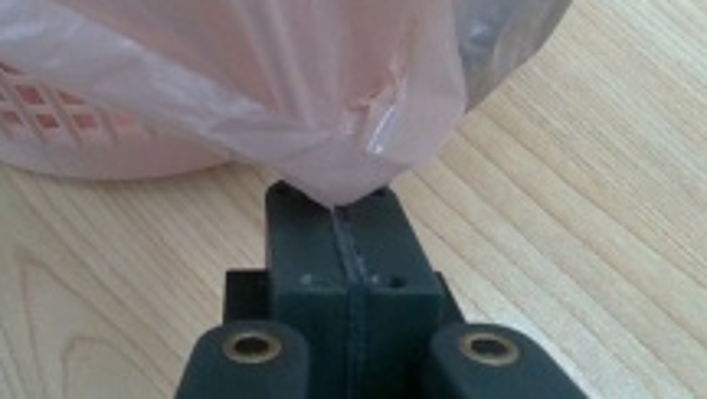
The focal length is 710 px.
From the viewpoint of this photo, the point at [342, 171] is 10.0 centimetres away.
Of the surface at [358, 67] and the surface at [584, 89], nearest the camera position is the surface at [358, 67].
The surface at [276, 112] is at a depth of 9.6 centimetres.
